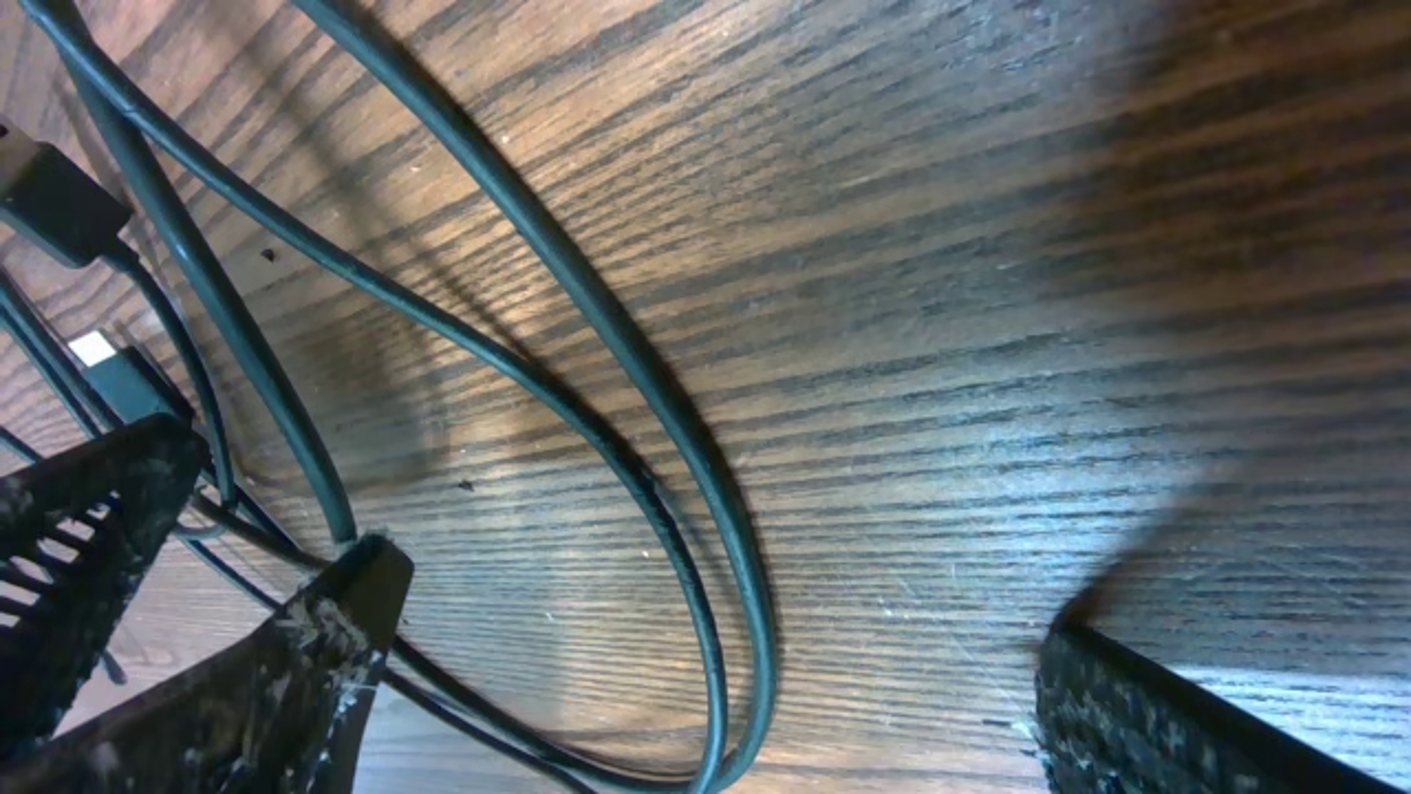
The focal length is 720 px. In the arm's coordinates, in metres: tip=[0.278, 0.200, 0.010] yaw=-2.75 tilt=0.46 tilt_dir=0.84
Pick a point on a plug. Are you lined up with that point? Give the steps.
Plug: pixel (60, 210)
Going straight down, the gripper lands at: (755, 547)
Offset right in the picture: about -0.136 m
Offset up in the picture: about 0.035 m
Picture right, in the arm's axes = (cos(yaw), sin(yaw)) = (cos(-2.75), sin(-2.75)) = (-0.924, -0.382)
Picture up, in the arm's axes = (-sin(yaw), cos(yaw)) = (0.382, -0.924)
Move = offset right * picture right + offset up * picture up = -0.136 * (-0.924, -0.382) + 0.035 * (0.382, -0.924) = (0.139, 0.020) m
Goal = tip + move = (0.278, 0.200) + (0.139, 0.020) = (0.417, 0.220) m
Length of the move = sqrt(0.139^2 + 0.020^2) = 0.140 m
Lined up (within 0.02 m)? 0.140 >= 0.02, so no
